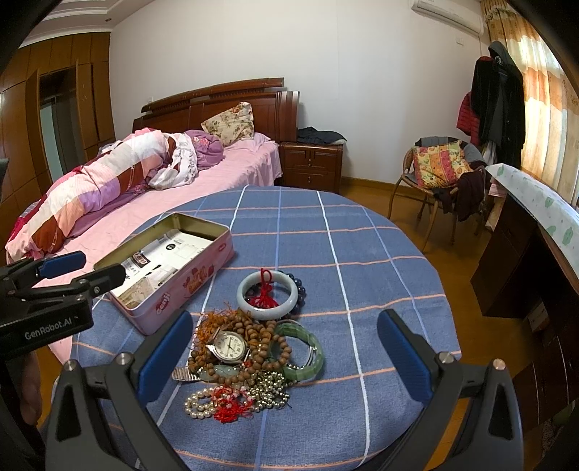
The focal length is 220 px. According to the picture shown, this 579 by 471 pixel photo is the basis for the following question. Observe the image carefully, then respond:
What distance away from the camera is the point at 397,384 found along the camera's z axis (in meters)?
0.169

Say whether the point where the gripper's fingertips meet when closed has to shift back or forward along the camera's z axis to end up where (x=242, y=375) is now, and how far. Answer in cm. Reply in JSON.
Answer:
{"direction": "forward", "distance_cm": 5.6}

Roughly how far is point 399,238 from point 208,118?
212.3cm

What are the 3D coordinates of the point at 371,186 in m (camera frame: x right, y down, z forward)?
(0.924, -0.634, 2.102)

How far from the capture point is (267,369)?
183mm

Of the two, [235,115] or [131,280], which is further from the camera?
[235,115]

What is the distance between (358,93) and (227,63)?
133.7 cm

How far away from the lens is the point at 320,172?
5.833 ft

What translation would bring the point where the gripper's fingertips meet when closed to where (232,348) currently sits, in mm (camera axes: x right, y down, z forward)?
(-51, 66, 76)

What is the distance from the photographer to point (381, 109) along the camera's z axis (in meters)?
1.637

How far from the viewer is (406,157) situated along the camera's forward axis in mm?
1311

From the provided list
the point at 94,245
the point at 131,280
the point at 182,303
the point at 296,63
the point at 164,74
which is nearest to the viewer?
the point at 182,303

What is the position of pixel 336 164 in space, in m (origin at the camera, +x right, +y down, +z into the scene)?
(0.442, -0.684, 1.702)

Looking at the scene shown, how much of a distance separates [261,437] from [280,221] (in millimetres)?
363

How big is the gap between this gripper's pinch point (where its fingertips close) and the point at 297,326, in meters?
0.115

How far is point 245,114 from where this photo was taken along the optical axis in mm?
1669

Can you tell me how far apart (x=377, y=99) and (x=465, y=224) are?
1.442 m

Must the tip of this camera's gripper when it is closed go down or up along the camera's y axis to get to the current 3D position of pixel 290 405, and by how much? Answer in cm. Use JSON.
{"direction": "down", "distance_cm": 10.8}

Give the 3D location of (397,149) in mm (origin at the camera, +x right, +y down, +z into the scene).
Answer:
(1141, -967, 1825)

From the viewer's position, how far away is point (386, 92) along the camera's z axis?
1.515m

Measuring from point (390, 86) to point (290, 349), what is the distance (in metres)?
2.264

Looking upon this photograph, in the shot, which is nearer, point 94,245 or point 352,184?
point 94,245

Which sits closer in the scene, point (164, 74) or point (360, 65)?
point (360, 65)

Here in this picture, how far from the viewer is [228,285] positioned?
0.304 meters

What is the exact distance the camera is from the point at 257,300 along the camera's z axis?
269mm

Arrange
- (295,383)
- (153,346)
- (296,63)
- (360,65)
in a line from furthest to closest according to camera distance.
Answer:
1. (296,63)
2. (360,65)
3. (295,383)
4. (153,346)

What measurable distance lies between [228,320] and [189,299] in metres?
0.086
